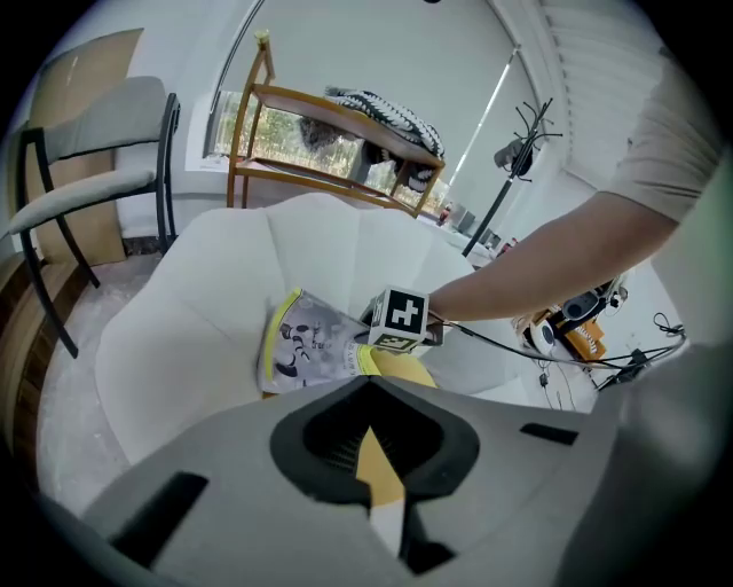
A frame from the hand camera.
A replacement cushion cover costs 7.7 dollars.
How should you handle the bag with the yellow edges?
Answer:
Grip it gently and avoid tearing it.
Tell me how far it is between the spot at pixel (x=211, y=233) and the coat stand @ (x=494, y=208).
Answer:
150.5 centimetres
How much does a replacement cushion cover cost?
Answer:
It costs 7.7 dollars.
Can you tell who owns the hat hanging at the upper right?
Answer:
No, I can't tell who owns it from the photo.
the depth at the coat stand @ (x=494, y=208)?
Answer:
99.5 centimetres
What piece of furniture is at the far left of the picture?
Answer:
A chair
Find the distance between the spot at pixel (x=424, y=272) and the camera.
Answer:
50.7 centimetres
